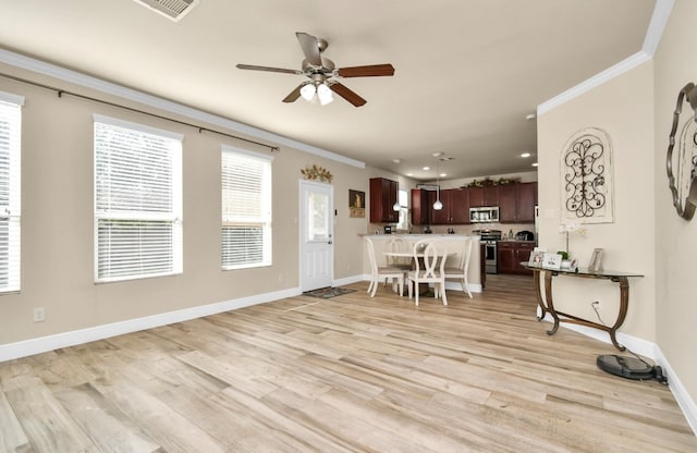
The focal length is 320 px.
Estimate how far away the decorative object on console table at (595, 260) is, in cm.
309.8
